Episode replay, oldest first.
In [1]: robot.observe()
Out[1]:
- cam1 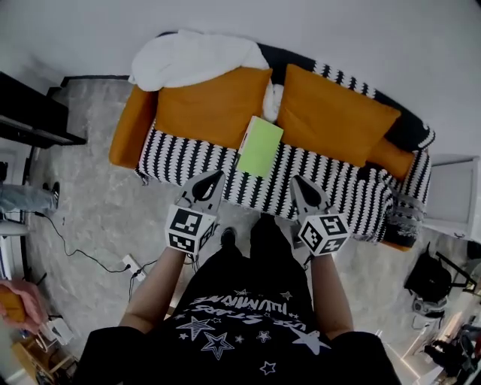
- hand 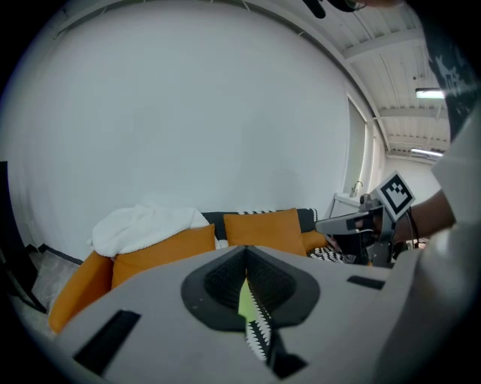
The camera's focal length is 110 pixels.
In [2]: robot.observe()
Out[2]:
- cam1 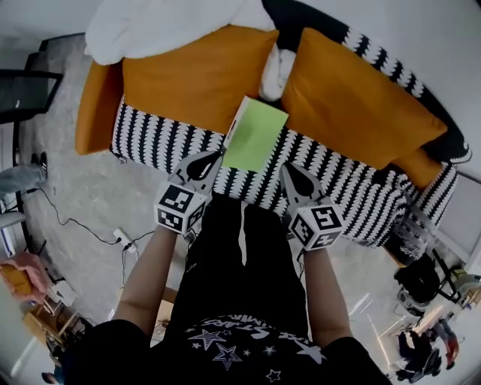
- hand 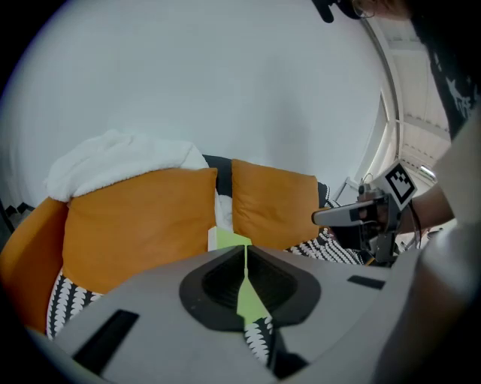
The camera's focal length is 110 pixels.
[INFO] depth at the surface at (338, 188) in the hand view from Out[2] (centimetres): 102
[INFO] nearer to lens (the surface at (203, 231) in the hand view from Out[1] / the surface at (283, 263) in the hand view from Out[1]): surface at (283, 263) in the hand view from Out[1]
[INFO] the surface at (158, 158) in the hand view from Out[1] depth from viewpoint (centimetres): 52
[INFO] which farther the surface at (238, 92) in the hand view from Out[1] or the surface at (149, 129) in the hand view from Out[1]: surface at (238, 92) in the hand view from Out[1]
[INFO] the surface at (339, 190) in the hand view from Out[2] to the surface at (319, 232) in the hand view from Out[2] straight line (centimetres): 78
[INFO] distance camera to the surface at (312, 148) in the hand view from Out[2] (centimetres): 64
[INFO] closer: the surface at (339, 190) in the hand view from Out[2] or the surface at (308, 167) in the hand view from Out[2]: surface at (308, 167) in the hand view from Out[2]
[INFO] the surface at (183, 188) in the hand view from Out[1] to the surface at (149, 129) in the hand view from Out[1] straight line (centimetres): 39
